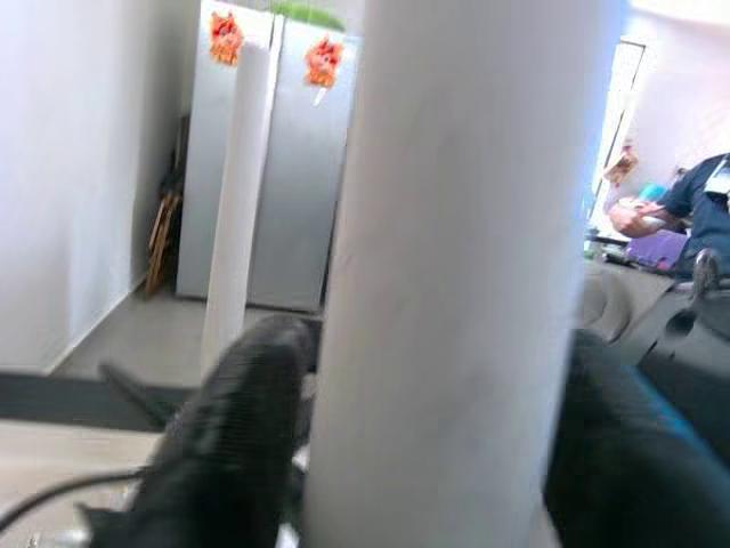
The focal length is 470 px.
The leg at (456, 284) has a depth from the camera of 5.8cm.
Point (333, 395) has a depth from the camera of 6.7cm.
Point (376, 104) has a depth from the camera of 6.0cm.
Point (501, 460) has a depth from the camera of 6.1cm.
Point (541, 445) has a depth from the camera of 6.5cm.
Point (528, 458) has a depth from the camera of 6.3cm.
